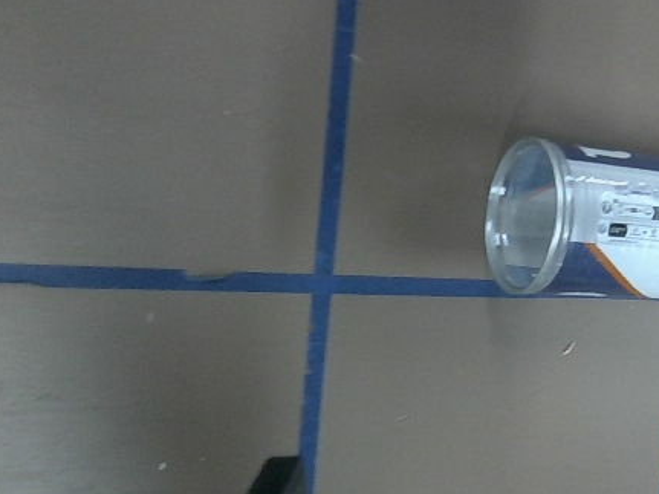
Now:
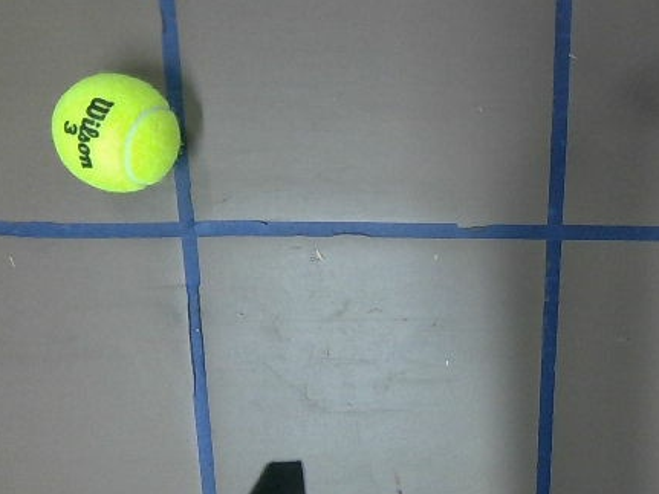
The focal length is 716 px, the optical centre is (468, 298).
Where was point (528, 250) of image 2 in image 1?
[285, 307]
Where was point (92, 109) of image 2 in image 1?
out of view
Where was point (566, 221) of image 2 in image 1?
[338, 269]
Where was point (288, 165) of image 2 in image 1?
out of view
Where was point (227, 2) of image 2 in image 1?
out of view
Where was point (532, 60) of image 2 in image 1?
[299, 55]
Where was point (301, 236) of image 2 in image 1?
out of view
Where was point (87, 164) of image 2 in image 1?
out of view
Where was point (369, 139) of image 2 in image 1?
[44, 140]
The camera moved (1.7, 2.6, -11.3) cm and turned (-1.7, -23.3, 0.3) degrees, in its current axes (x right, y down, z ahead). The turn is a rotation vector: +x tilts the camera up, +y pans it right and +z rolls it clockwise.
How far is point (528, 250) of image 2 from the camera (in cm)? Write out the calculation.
Match in image 1: (285, 307)
Lens distortion: small
Corrected for the turn = (285, 307) rotated by (1.7, 23.3, -0.3) degrees = (581, 286)
Parallax in x = 581 - 528 = 53 px
Pixels from centre = 581 - 468 = 113 px
Depth = (focal length * move right - pixels from centre * move ahead) / parallax = (716 * 1.7 - 113 * (-11.3)) / 53 = (1217.2 - (-1276.9)) / 53 = 2494.1 / 53 = 47.1 cm
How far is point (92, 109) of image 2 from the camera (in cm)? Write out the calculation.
Match in image 1: out of view, so can't triangulate
Depth ~ 38.7 cm
